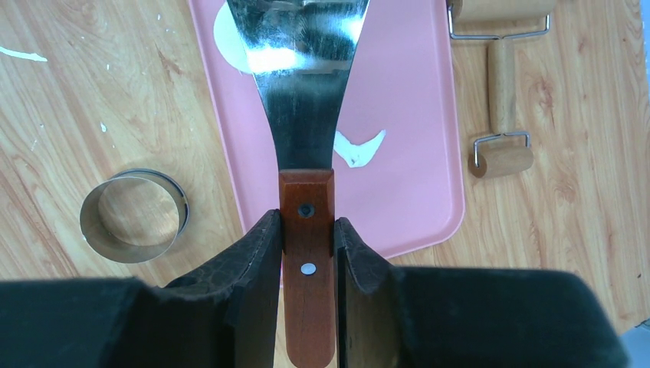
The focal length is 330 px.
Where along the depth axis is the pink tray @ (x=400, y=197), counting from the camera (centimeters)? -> Estimated at 33.0 cm.
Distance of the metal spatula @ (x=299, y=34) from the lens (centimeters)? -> Approximately 11.1 cm.
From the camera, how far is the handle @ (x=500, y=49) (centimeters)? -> Approximately 31.3 cm.
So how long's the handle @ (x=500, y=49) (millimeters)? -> About 88 mm, I think.
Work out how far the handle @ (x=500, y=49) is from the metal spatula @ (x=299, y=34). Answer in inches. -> Estimated: 11.0 in.
